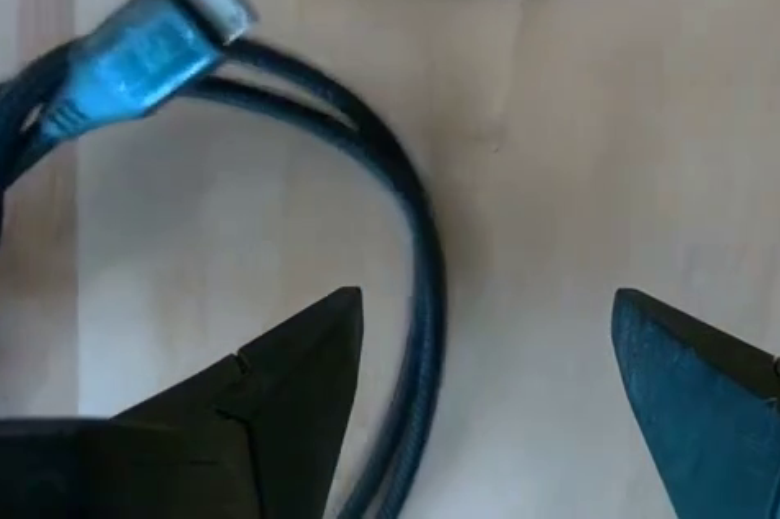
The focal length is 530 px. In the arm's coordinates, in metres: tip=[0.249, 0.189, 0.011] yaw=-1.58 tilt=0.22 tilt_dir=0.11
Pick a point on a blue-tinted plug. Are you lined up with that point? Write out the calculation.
Blue-tinted plug: at (143, 51)
Spot straight below the gripper: (495, 307)
Gap right in the image: about -0.054 m
Gap up in the image: about 0.050 m
Image right, in the arm's axes = (cos(yaw), sin(yaw)) = (cos(-1.58), sin(-1.58)) = (-0.009, -1.000)
Image up, in the arm's axes = (-sin(yaw), cos(yaw)) = (1.000, -0.009)
Move = gap right * image right + gap up * image up = -0.054 * (-0.009, -1.000) + 0.050 * (1.000, -0.009) = (0.050, 0.054) m
Goal = tip + move = (0.249, 0.189) + (0.050, 0.054) = (0.299, 0.243) m
Length of the move = sqrt(0.050^2 + 0.054^2) = 0.074 m
Lined up (within 0.02 m)? 0.074 >= 0.02, so no
